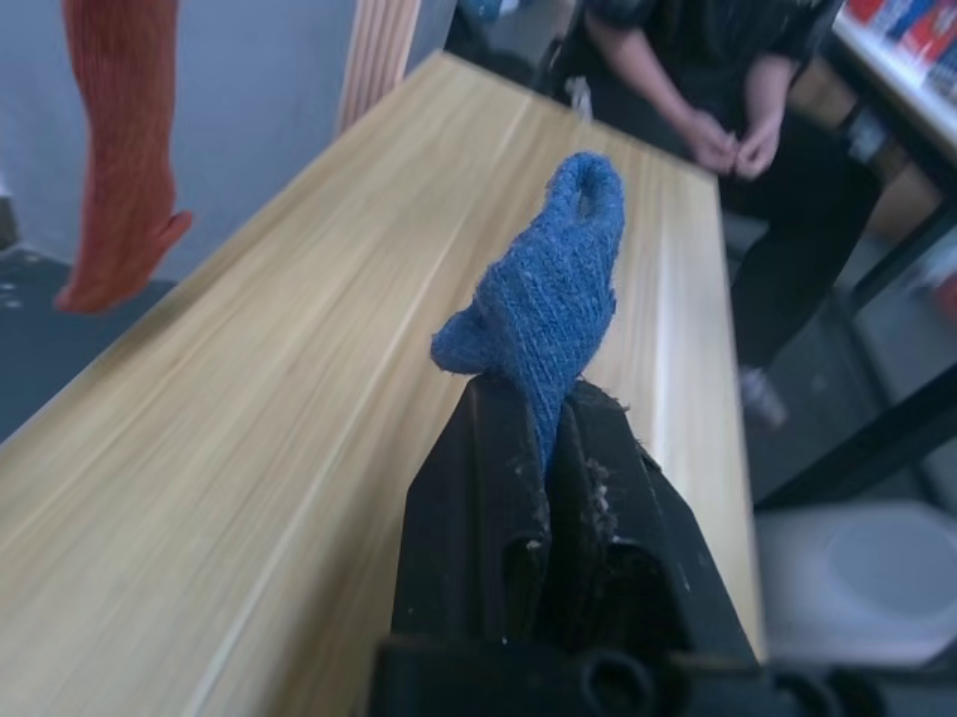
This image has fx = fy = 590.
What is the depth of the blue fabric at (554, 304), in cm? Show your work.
Actual span ~ 1.9 cm
Endpoints: (484, 274), (606, 327)
Span in pixels = sqrt((606 - 484)**2 + (327 - 274)**2) = 133 px
Depth = focal length * actual span / span in pixels = 590 * 1.9 / 133 = 8.4 cm
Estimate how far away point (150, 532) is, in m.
0.14
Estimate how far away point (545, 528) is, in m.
0.06
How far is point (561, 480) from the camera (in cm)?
7.1
